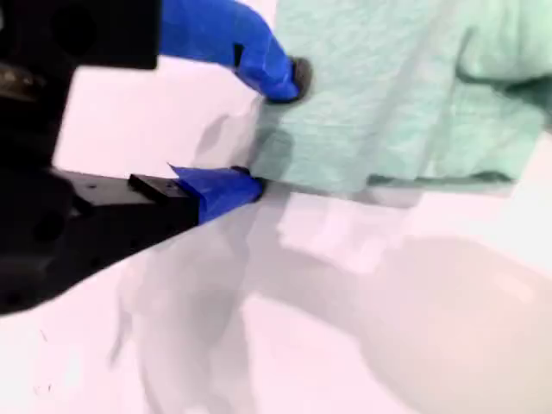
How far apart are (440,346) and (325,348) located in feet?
0.089

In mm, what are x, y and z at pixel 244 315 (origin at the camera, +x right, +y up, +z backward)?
(-10, -30, -99)

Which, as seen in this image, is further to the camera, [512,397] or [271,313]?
[271,313]

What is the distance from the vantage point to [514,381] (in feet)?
0.202

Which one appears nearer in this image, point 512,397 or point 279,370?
point 512,397

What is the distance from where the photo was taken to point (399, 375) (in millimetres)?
74

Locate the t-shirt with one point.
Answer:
[388, 86]

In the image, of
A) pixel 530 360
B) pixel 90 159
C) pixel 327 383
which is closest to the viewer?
pixel 530 360

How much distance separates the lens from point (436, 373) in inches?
2.73

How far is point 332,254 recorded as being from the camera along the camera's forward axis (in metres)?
0.082

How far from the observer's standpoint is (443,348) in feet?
0.225

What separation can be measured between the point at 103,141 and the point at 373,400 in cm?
13.5

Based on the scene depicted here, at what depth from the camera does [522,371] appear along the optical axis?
61 mm

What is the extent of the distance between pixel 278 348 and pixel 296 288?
0.019 meters

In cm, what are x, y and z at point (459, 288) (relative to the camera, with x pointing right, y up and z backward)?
(3.6, -1.5, -6.7)

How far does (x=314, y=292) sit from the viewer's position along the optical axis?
86mm

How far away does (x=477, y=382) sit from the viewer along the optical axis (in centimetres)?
6.5

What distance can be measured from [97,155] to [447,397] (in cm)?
14.7
